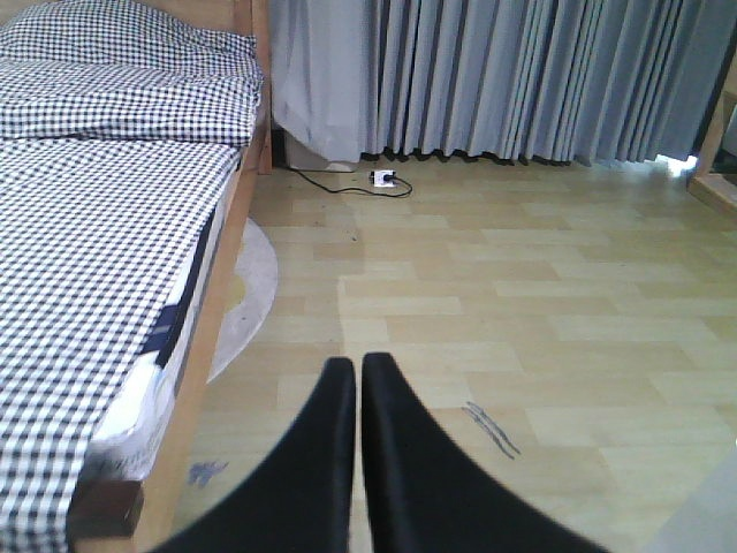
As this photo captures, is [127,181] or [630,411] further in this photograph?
[630,411]

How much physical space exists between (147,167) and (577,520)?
3.968 feet

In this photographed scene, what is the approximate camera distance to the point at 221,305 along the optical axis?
1264mm

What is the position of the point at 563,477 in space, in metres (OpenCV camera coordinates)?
(0.450, 0.490, 1.253)

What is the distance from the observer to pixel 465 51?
2.627 m

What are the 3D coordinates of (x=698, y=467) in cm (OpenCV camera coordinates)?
(77.1, 48.5, 130.0)

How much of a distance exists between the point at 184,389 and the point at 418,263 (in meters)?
1.231

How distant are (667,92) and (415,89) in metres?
1.230

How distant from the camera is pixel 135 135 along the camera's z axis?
1.501m

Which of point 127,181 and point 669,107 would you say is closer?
point 127,181

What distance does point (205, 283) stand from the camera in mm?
1086

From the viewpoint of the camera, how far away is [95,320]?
843 mm

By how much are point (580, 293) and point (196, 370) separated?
1.368m

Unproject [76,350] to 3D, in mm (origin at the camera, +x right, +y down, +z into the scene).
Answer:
(-383, 134, 786)

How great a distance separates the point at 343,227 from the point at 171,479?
4.834 ft

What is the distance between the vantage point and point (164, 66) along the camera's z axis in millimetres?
2063

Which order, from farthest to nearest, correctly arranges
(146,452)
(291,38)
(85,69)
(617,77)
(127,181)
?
(617,77)
(291,38)
(85,69)
(127,181)
(146,452)

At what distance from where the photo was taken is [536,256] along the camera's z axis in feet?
6.911

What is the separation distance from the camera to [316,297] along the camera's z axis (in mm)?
1794

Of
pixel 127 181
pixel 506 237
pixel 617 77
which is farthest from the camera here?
pixel 617 77

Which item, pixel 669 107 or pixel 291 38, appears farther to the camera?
pixel 669 107

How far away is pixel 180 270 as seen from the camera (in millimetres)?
999

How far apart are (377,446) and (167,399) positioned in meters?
0.766
